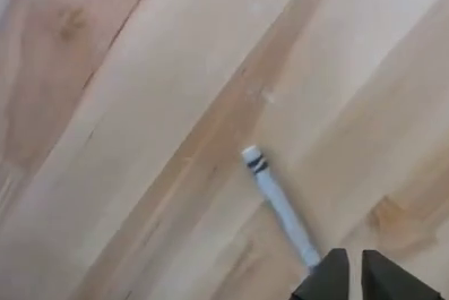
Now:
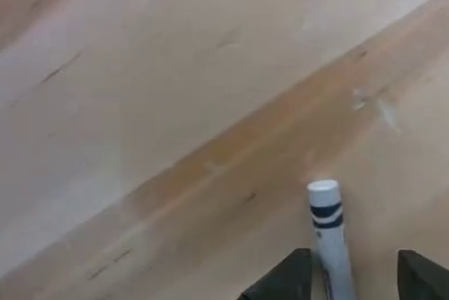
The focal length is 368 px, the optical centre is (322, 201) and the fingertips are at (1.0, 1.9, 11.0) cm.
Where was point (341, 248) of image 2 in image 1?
[271, 181]
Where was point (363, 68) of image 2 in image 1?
[247, 78]
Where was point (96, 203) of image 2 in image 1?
[133, 199]
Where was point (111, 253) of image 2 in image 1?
[151, 226]
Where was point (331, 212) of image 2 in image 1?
[258, 162]
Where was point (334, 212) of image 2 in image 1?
[259, 161]
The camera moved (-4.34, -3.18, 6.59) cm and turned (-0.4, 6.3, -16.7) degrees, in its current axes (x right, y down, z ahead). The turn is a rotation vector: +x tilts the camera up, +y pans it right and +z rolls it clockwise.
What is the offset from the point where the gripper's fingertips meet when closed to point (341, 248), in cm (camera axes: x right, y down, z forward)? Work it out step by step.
Same point in image 1: (271, 181)
Lens distortion: small
Corrected for the turn = (271, 181) rotated by (0.4, -6.3, 16.7) degrees = (238, 158)
Shift in x = 238 - 341 = -103 px
Pixels from centre = 238 - 322 = -84 px
Depth = (focal length * move right - pixels from centre * move ahead) / shift = (368 * (-4.34) - (-84) * 6.59) / (-103) = (-1597.12 - (-553.56)) / (-103) = -1043.56 / (-103) = 10.1 cm
Right of the camera = (x - centre x) * depth / focal length = (341 - 322) * 10.1 / 368 = 0.5 cm
Down from the camera = (y - centre y) * depth / focal length = (248 - 201) * 10.1 / 368 = 1.3 cm
From the fingertips = (right, down, depth) - fingertips = (0.5, 1.3, 10.1) - (1.0, 1.9, 11.0) = (-0.5, -0.6, -0.9) cm
Between the fingers? yes
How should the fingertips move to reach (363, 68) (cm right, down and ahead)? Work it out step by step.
Same point in image 1: (247, 78)
Lens distortion: small
Corrected for the turn = (247, 78) rotated by (0.4, -6.3, 16.7) degrees = (245, 50)
Shift in x = 245 - 363 = -118 px
Pixels from centre = 245 - 322 = -77 px
Depth = (focal length * move right - pixels from centre * move ahead) / shift = (368 * (-4.34) - (-77) * 6.59) / (-118) = (-1597.12 - (-507.43)) / (-118) = -1089.69 / (-118) = 9.2 cm
Right of the camera = (x - centre x) * depth / focal length = (363 - 322) * 9.2 / 368 = 1.0 cm
Down from the camera = (y - centre y) * depth / focal length = (68 - 201) * 9.2 / 368 = -3.3 cm
From the fingertips = (right, down, depth) - fingertips = (1.0, -3.3, 9.2) - (1.0, 1.9, 11.0) = (0.0, -5.2, -1.8) cm
Between the fingers? no
